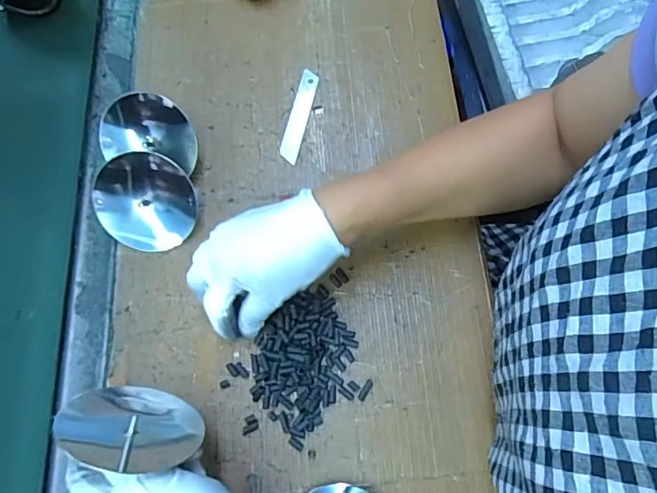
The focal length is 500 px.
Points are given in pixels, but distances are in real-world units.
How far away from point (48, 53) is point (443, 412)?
1.692ft

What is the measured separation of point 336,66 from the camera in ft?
1.66

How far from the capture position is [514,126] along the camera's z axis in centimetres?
36.4

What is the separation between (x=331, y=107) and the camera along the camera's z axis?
48.7cm

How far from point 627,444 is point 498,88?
0.51 m

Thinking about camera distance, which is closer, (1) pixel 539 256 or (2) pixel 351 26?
(1) pixel 539 256

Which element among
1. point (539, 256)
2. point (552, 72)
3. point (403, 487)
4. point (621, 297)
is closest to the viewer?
point (621, 297)

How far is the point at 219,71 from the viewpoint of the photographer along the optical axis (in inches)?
20.13

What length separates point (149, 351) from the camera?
41.4 centimetres

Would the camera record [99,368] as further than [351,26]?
No

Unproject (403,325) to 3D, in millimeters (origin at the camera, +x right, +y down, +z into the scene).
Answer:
(63, 65, 408)

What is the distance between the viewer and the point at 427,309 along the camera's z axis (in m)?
0.41

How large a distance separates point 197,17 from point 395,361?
0.41 meters

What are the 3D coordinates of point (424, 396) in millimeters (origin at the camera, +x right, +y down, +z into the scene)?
(75, 117, 385)

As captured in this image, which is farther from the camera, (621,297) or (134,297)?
(134,297)

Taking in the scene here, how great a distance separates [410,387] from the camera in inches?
15.32

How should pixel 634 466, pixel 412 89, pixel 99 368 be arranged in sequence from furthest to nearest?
pixel 412 89 > pixel 99 368 > pixel 634 466

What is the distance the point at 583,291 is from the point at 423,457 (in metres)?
0.21

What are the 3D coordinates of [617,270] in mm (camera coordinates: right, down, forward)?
(121, 10, 201)

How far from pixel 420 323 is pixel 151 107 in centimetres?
29.6

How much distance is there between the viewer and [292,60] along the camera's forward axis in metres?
0.51

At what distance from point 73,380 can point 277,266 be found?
0.19 meters

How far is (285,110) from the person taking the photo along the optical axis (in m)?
0.49
